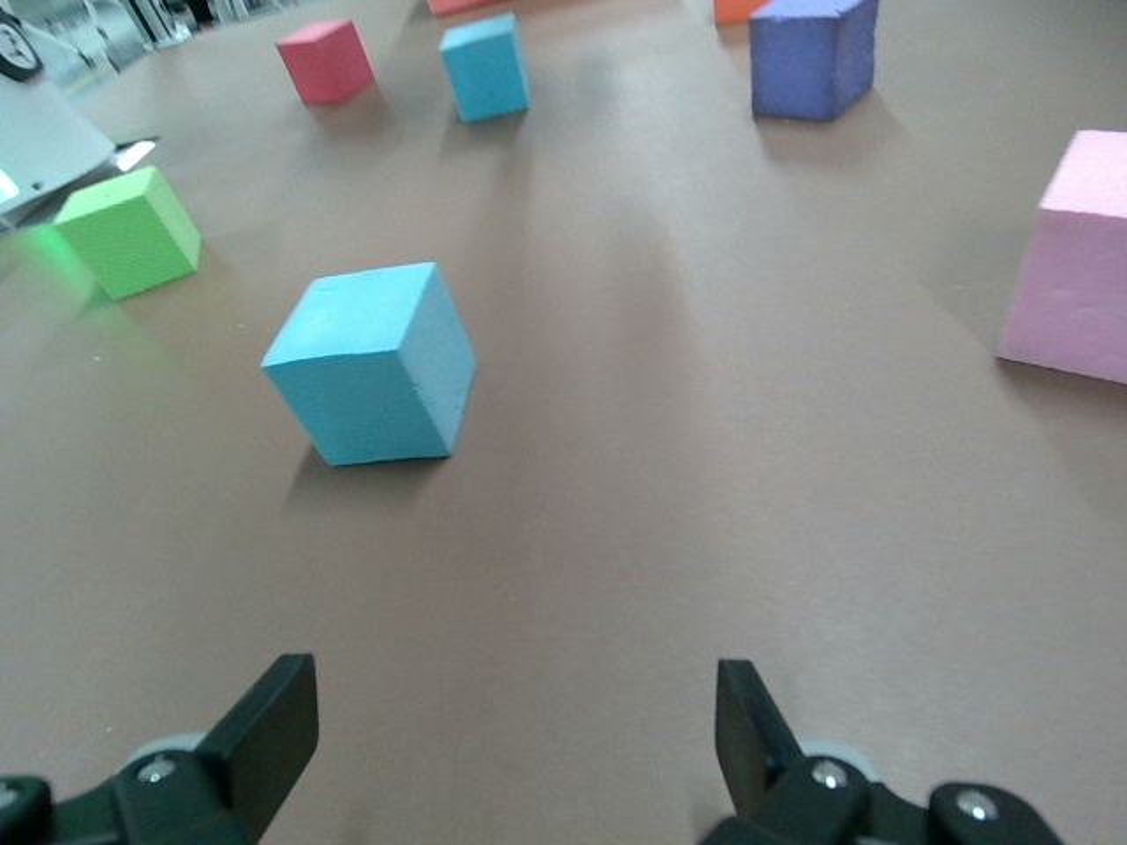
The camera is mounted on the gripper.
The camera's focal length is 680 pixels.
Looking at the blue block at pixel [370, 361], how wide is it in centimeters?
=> ~9.0 cm
